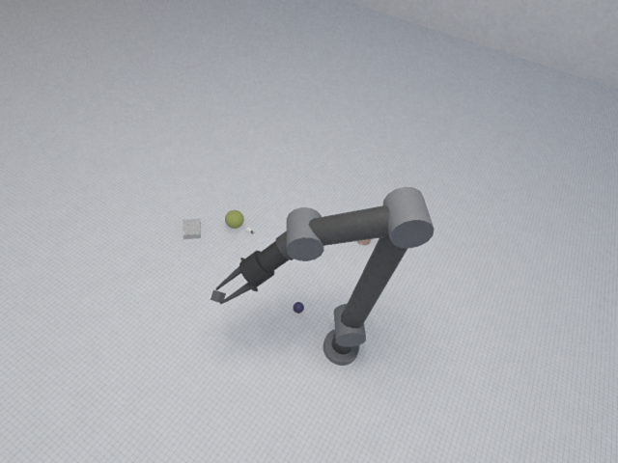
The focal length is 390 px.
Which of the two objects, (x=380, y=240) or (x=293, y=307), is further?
(x=293, y=307)

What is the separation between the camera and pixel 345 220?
3.102 feet

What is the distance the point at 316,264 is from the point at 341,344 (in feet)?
1.471

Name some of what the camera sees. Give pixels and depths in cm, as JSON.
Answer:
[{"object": "box", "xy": [191, 229], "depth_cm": 166.4}]

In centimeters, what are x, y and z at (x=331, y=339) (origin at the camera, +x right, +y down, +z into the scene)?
(8.0, 38.0, 139.1)

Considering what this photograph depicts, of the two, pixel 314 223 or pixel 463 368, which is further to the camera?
pixel 463 368

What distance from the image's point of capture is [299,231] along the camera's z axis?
98.0 cm

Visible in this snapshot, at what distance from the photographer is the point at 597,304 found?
1676 millimetres

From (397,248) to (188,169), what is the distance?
1349 mm

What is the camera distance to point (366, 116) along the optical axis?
247.7 cm

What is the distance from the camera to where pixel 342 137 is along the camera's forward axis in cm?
229.2

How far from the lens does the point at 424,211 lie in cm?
86.6

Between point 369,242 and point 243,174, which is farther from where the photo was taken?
point 243,174

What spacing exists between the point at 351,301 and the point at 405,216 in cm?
40.0

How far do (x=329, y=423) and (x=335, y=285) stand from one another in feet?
1.715

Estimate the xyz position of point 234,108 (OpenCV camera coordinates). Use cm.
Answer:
(-44.9, -73.9, 236.7)

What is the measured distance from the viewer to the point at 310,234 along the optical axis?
38.31 inches

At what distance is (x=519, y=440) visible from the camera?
1.266 meters
